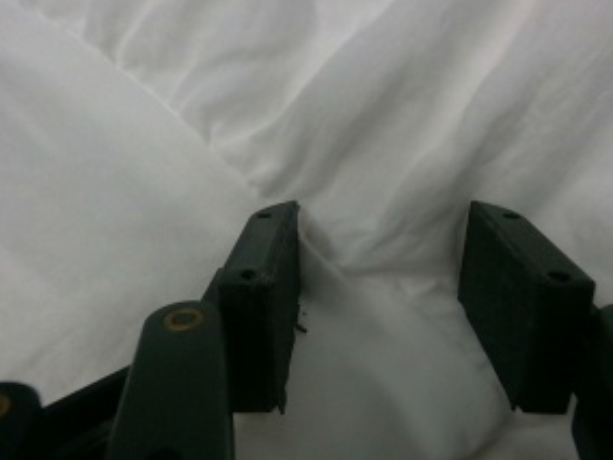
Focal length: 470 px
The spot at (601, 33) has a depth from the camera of 96 mm.
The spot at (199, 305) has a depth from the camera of 75 mm.
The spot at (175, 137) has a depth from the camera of 151 mm.
